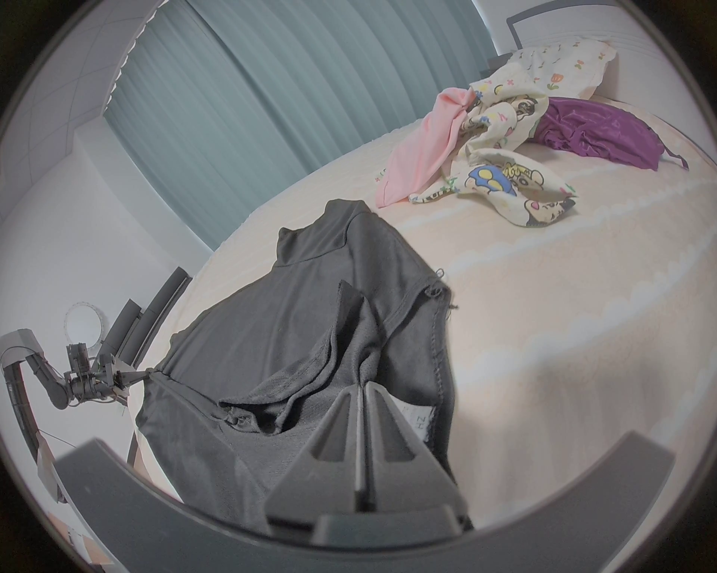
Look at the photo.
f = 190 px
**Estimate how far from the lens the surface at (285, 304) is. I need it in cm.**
20.2

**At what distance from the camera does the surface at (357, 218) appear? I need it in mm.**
206

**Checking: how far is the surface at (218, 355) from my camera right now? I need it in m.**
0.219

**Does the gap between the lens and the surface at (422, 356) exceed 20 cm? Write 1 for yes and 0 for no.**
0

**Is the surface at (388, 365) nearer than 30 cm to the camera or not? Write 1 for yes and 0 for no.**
1

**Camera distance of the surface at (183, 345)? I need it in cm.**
30.9

